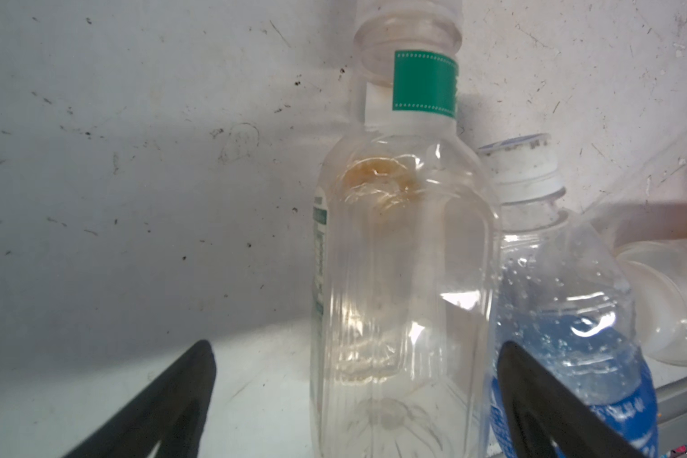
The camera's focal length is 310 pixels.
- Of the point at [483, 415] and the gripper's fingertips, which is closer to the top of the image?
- The gripper's fingertips
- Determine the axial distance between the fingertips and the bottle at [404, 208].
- 0.8 inches
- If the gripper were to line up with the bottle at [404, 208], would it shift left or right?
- Right
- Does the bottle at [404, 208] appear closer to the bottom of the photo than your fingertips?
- No
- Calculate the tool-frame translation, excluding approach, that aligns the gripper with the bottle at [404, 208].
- Right 0.6 inches, up 1.6 inches
